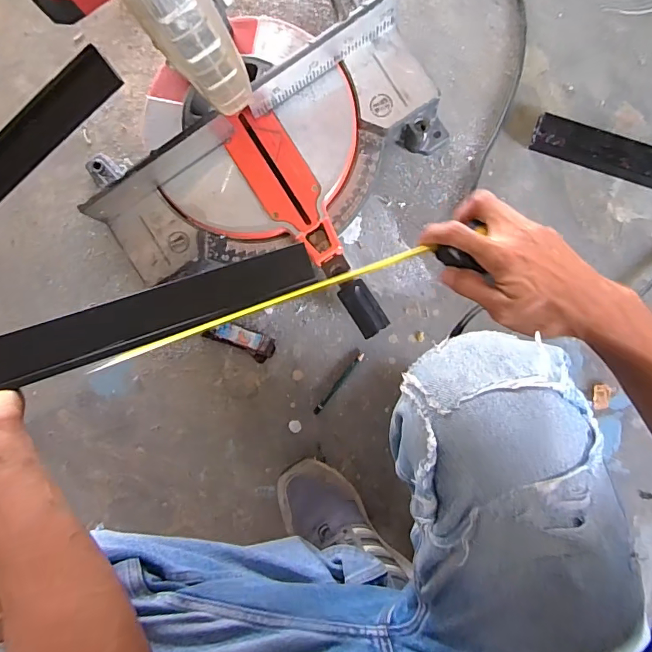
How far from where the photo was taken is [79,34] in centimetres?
64.9

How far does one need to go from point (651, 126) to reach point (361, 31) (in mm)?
409

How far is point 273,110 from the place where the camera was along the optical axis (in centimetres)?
56.1

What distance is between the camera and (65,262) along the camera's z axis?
2.189 ft

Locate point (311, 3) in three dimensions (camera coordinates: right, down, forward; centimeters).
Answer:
(-2.0, -44.6, 62.5)

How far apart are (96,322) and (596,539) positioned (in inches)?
24.37

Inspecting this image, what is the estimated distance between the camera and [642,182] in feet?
1.947

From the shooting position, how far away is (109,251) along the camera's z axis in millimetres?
663

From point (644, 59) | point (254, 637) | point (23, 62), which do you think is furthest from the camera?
point (23, 62)

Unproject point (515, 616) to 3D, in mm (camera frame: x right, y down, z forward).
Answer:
(124, 189, 294)

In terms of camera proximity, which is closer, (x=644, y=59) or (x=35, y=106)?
(x=35, y=106)

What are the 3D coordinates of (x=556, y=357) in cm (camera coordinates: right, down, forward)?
(14.3, 2.0, 28.0)

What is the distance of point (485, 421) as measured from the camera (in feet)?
0.819

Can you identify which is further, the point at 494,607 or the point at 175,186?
the point at 175,186

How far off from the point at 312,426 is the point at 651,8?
71.9 cm

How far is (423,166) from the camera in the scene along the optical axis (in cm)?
62.0

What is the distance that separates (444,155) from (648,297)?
12.97 inches

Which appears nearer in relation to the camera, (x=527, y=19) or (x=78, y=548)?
(x=78, y=548)

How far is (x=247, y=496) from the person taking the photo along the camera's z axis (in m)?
0.658

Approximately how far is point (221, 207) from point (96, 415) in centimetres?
36.6

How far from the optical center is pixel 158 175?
56.9 cm

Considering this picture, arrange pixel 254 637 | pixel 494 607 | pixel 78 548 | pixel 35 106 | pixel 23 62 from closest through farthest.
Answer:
pixel 494 607 → pixel 78 548 → pixel 254 637 → pixel 35 106 → pixel 23 62

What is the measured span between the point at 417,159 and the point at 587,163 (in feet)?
0.726
